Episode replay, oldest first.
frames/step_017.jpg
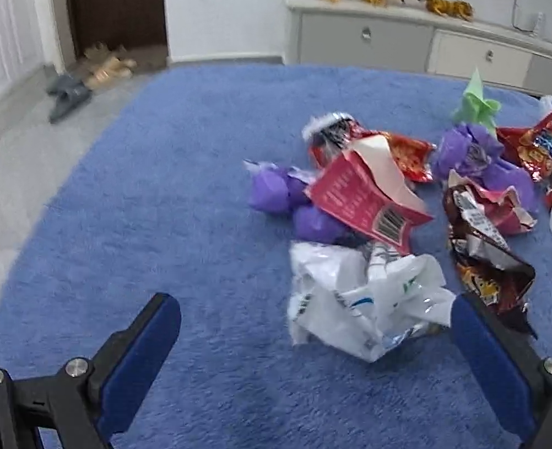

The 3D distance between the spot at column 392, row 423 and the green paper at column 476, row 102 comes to 27.3 cm.
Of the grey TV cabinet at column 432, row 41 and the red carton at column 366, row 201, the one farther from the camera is the grey TV cabinet.
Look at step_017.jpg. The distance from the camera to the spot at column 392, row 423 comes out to 13.1 cm.
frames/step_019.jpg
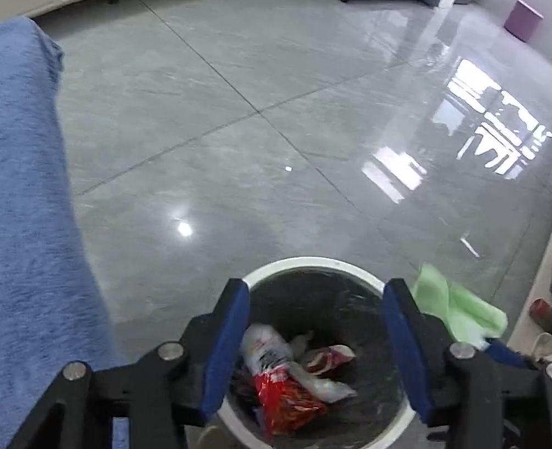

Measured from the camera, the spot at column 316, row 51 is 115.7 cm away.
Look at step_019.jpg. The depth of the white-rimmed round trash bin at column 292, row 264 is 39.1 cm.
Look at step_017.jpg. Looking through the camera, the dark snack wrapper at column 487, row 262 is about 15.3 cm away.
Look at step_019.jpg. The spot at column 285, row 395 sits 42.6 cm from the camera.
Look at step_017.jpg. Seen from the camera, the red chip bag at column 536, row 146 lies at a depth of 22.4 cm.
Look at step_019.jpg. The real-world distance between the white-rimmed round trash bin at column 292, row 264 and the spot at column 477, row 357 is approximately 32.5 cm.
